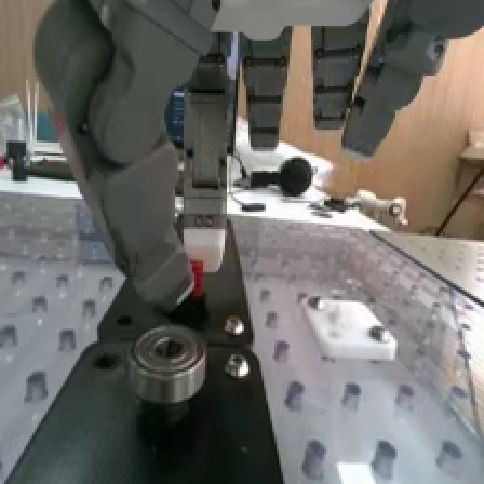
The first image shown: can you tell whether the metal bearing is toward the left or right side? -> left
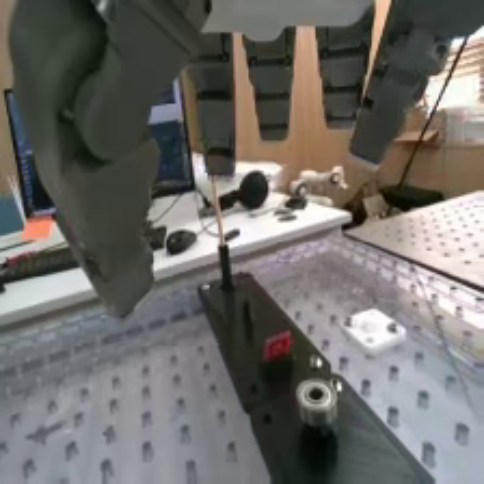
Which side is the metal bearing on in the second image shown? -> right
